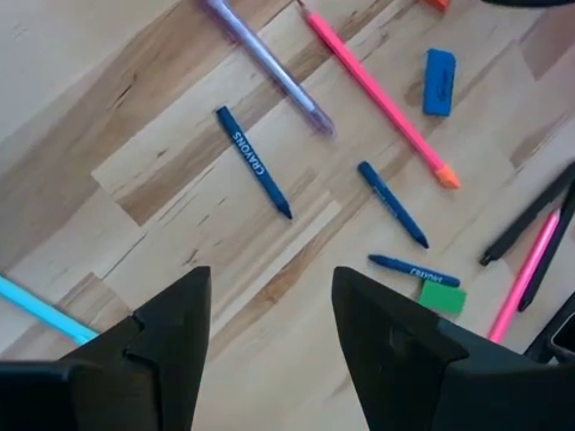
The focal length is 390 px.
The straight-line distance between the gripper tips and the purple pen is 0.202 metres.
Aligning the TCP with the blue crayon at 382,261 requires a shift to the right.
